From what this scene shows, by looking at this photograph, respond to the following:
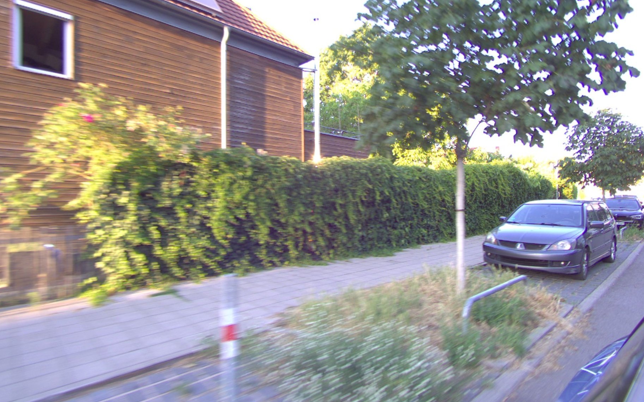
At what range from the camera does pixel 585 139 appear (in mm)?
13133

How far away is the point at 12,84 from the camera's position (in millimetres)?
6453

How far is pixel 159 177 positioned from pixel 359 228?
188 inches

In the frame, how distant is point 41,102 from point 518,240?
1001cm

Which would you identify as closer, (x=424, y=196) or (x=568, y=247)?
(x=568, y=247)

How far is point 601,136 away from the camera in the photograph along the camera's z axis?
1273 cm

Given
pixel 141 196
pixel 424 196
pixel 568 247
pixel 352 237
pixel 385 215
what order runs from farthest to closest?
pixel 424 196, pixel 385 215, pixel 352 237, pixel 568 247, pixel 141 196

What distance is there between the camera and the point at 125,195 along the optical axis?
210 inches

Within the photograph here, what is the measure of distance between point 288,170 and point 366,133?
10.4 ft

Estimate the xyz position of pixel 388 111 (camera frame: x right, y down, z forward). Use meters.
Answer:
(0.73, -0.95, 3.85)

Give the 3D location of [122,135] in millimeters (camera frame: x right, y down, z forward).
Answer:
(-3224, -1021, 5538)

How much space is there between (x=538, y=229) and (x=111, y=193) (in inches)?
297

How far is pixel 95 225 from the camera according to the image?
517 centimetres

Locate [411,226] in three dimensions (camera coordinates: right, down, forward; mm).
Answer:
(2702, 738, 10633)

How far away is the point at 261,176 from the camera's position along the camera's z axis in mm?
6791

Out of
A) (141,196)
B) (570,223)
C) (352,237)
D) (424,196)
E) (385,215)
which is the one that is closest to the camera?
(141,196)

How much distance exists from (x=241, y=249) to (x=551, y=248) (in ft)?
18.5

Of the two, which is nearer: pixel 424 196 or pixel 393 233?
pixel 393 233

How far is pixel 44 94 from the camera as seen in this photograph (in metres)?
6.79

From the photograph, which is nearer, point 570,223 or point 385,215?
point 570,223

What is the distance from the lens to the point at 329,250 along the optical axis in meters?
8.29

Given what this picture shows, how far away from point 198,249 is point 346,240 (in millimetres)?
3708

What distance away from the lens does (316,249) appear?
796 centimetres
